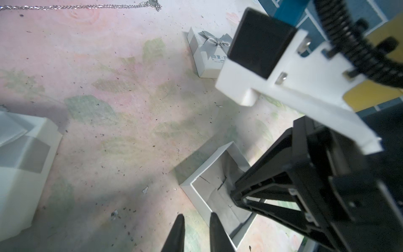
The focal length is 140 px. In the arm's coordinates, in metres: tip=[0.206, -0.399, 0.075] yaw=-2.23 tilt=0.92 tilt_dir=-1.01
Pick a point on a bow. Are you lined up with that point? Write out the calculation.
Bow: pixel (209, 54)
Where the gripper would land if lowered straight down: (173, 208)
Offset right in the picture ≈ 0.037 m
Offset up in the picture ≈ 0.192 m
Picture right, in the arm's axes = (cos(yaw), sin(yaw)) = (cos(-2.23), sin(-2.23)) = (-0.612, -0.790)
Picture up, in the arm's axes = (-sin(yaw), cos(yaw)) = (0.790, -0.612)
Move = offset right * picture right + offset up * picture up = 0.037 * (-0.612, -0.790) + 0.192 * (0.790, -0.612) = (0.129, -0.147) m
New position = tip + move = (0.206, -0.399) + (0.129, -0.147) = (0.335, -0.546) m
Distance to move = sqrt(0.129^2 + (-0.147)^2) = 0.196 m
Lined up (within 0.02 m)? 0.196 >= 0.02, so no
